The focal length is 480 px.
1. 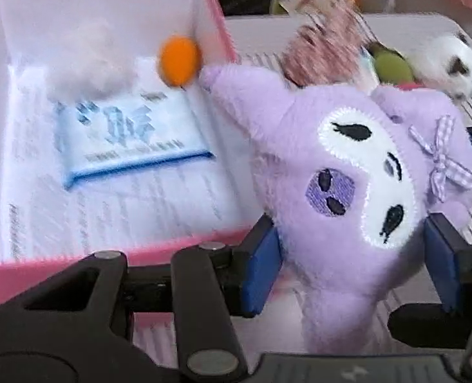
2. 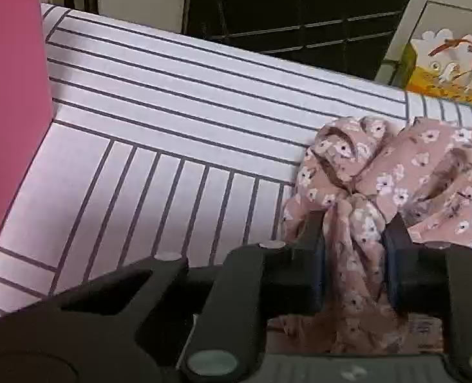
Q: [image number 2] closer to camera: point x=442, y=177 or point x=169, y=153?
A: point x=442, y=177
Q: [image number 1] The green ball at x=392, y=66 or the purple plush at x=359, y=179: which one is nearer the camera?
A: the purple plush
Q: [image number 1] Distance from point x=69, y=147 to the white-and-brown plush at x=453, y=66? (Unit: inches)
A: 14 inches
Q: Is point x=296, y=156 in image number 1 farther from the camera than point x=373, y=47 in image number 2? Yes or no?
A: no
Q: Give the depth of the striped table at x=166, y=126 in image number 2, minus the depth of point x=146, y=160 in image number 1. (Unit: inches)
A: -7 inches
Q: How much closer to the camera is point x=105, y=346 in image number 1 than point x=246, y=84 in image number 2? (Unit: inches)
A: 6 inches
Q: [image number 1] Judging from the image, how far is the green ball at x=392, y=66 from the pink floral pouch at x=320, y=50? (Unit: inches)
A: 3 inches
